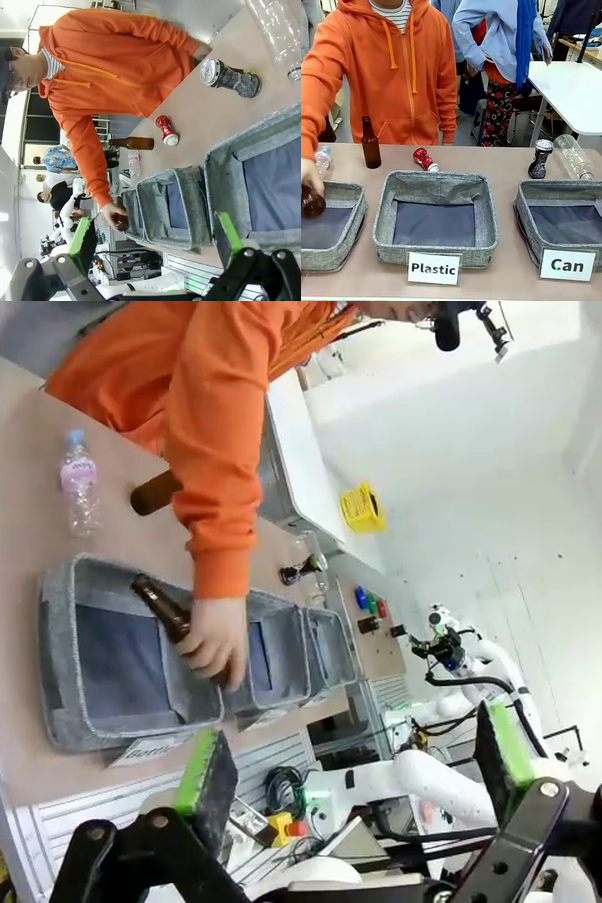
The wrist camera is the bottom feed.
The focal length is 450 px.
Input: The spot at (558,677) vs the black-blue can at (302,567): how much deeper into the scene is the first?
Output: 2.04 m.
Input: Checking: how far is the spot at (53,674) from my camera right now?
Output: 0.48 m.
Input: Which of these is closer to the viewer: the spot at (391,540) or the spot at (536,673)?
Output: The spot at (536,673).
